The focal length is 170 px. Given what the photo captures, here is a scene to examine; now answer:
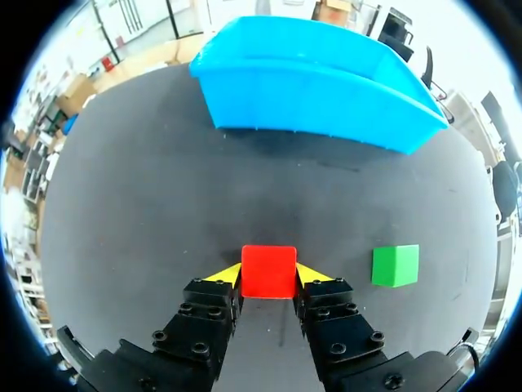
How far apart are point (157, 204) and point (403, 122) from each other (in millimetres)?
221

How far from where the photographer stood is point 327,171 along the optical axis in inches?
5.37

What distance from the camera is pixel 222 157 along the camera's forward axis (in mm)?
135

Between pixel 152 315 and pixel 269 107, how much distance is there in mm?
195

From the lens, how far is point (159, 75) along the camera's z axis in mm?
178

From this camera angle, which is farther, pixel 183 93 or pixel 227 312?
pixel 183 93

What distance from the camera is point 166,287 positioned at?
0.337ft

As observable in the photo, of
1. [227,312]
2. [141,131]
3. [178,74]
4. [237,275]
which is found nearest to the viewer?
[227,312]

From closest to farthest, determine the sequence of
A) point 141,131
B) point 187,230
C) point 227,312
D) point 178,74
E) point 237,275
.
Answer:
point 227,312, point 237,275, point 187,230, point 141,131, point 178,74

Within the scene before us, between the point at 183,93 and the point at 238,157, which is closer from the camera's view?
the point at 238,157

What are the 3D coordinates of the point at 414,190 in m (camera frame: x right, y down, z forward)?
(0.160, -0.010, 0.138)

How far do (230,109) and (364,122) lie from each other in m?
0.11

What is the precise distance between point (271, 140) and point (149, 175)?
11.5 centimetres

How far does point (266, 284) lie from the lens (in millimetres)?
85

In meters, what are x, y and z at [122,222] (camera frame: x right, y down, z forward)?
(-0.133, 0.021, 0.113)

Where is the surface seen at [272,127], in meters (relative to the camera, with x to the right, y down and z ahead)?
(0.004, -0.064, 0.144)

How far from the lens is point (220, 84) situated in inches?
3.80

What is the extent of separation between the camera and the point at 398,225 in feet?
0.41

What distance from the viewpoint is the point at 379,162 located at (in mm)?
143

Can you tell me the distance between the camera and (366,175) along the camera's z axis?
0.14 m

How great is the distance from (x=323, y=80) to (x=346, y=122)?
4.9cm

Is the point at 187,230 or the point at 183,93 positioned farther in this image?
the point at 183,93

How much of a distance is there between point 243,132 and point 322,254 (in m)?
0.12
